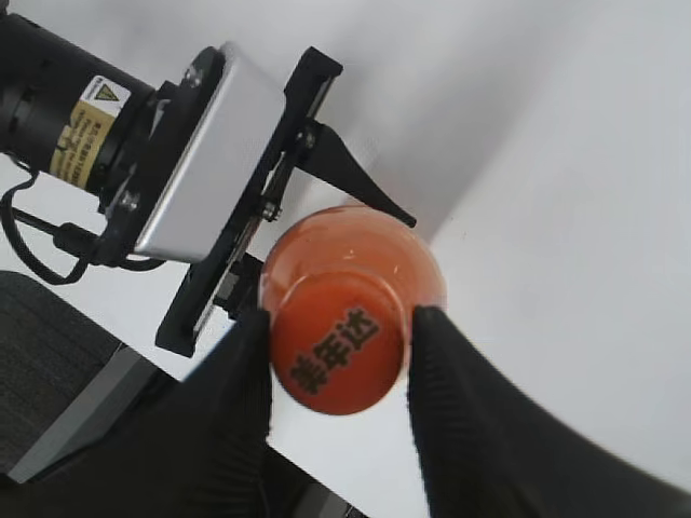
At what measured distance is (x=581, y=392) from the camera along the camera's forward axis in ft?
1.12

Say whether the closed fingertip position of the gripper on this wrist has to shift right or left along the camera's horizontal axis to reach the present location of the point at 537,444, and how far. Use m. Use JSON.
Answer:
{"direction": "right", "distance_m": 0.026}

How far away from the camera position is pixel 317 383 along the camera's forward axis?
110mm

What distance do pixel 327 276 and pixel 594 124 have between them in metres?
0.28

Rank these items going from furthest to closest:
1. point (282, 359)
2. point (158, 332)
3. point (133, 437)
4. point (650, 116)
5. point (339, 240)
point (650, 116) → point (158, 332) → point (339, 240) → point (282, 359) → point (133, 437)

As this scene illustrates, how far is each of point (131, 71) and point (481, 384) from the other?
1.151 feet

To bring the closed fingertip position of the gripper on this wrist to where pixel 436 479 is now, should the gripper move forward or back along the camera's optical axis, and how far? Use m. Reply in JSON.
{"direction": "back", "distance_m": 0.025}

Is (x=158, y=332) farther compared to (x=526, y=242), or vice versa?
(x=526, y=242)

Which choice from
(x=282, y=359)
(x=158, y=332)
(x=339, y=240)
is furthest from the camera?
(x=158, y=332)

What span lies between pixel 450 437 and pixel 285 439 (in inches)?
11.96

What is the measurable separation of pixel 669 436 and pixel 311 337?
327 mm

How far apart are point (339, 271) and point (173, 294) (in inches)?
11.03

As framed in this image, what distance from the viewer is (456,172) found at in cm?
34.1

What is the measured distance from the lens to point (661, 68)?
0.32m

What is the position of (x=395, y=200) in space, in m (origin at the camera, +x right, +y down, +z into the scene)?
(0.031, -0.026, 0.347)

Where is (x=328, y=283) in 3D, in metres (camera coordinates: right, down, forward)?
(-0.004, 0.009, 0.111)

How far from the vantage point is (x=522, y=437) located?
0.07 meters

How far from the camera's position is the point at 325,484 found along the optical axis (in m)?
0.36

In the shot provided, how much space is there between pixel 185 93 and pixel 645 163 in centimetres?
28.3

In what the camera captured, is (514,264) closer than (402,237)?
No

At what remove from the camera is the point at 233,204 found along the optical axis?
175 mm

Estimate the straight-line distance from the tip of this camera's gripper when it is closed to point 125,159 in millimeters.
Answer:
142

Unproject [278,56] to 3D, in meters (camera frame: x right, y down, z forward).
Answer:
(-0.046, -0.120, 0.350)

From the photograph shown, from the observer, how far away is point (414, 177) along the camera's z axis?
1.130 ft

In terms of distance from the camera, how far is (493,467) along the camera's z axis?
0.212 feet

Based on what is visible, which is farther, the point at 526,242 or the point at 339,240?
the point at 526,242

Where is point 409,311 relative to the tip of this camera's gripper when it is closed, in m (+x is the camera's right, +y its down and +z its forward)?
(0.015, -0.009, 0.000)
